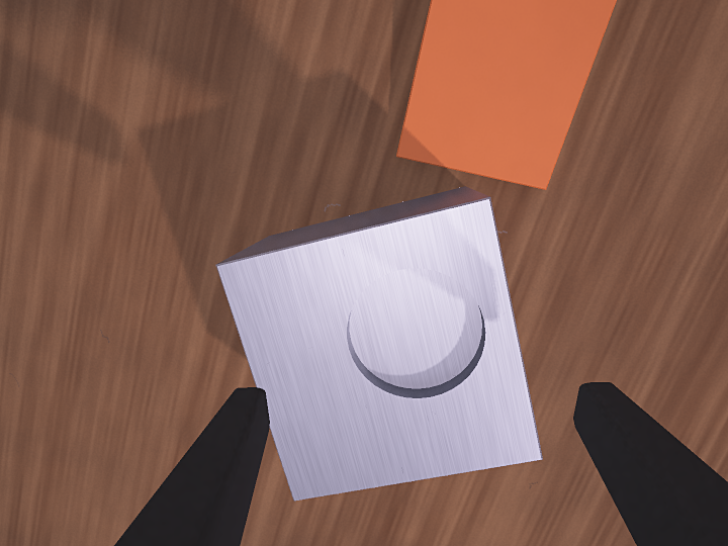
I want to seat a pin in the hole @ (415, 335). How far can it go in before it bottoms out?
~0.6 cm
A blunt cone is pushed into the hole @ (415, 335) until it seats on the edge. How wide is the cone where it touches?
~3.9 cm
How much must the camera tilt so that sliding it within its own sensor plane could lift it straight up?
~76 deg
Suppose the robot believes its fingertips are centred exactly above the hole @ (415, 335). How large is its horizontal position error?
~0.7 cm
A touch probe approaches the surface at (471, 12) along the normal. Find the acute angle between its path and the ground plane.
~78 deg
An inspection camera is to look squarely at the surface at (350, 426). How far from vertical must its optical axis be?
~0 deg
